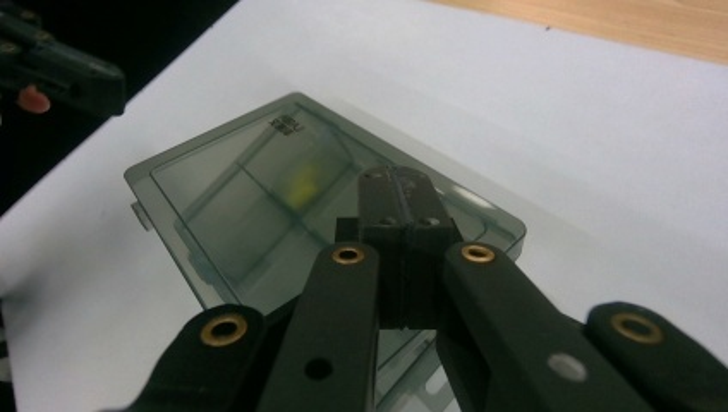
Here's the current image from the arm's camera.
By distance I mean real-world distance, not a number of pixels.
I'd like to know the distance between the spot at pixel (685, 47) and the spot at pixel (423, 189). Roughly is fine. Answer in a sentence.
Taking depth into account, the spot at pixel (685, 47) and the spot at pixel (423, 189) are 11 inches apart.

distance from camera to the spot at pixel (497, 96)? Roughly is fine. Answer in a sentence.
From where the picture was taken, the spot at pixel (497, 96) is about 11 inches away.

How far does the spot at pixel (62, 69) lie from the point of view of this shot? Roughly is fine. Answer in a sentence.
The photo places the spot at pixel (62, 69) at a depth of 7 inches.

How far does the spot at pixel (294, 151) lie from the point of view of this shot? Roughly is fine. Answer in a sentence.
The z-distance from the camera to the spot at pixel (294, 151) is 11 inches.

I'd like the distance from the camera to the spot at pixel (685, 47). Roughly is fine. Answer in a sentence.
The estimated depth of the spot at pixel (685, 47) from the camera is 10 inches.

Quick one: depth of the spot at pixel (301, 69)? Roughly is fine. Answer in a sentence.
Looking through the camera, the spot at pixel (301, 69) is about 15 inches away.

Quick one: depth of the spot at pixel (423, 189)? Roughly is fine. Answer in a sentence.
As far as I can tell, the spot at pixel (423, 189) is 4 inches from the camera.

